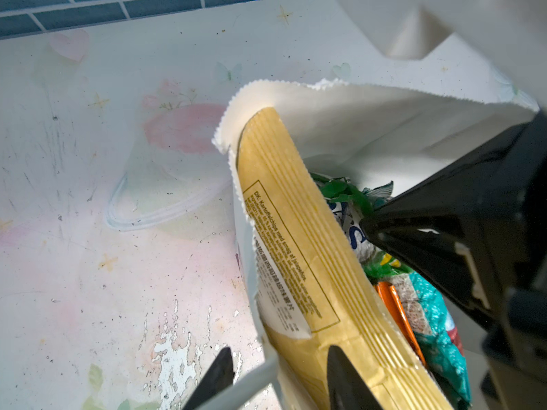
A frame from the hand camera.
- distance the teal packet located at 435,319 to the yellow chips bag located at 300,248: 11.1 centimetres
- spatial distance the green-topped packet located at 343,191 to the spot at 71,381: 39.6 centimetres
- the yellow chips bag located at 300,248/the green-topped packet located at 343,191 farther from lens: the green-topped packet
- depth to the spot at 255,342: 31.7 centimetres
- viewer distance to the teal packet located at 435,319: 14.1 centimetres
- est. distance the spot at 247,117 to the spot at 348,344: 10.7 centimetres
- 3D dist the spot at 255,342 to the spot at 200,201: 20.8 centimetres
- depth at the spot at 348,344: 9.5 centimetres
